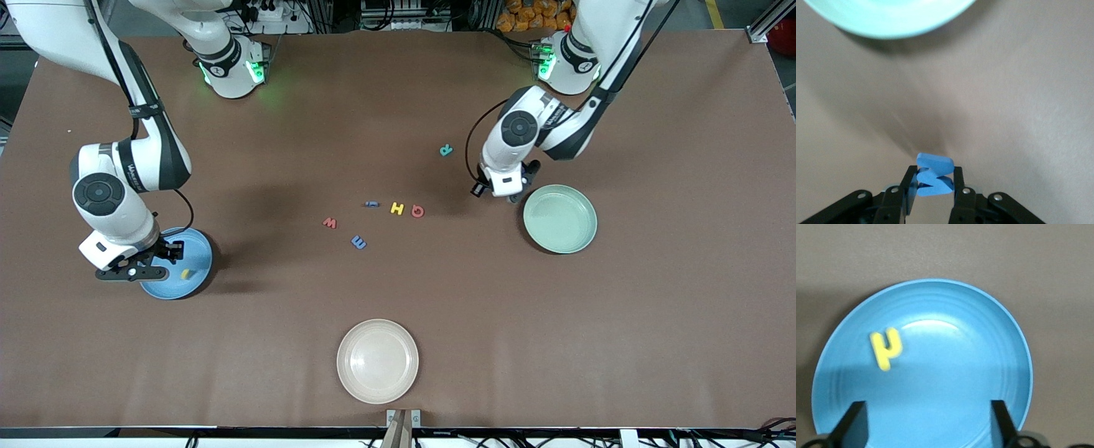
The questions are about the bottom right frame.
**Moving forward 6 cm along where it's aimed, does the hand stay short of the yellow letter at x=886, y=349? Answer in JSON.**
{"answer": true}

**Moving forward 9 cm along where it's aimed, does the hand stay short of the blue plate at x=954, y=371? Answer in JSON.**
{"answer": true}

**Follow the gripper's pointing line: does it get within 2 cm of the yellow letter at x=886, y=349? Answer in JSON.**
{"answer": false}

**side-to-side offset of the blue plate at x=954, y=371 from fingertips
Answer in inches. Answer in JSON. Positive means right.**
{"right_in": 0.7}

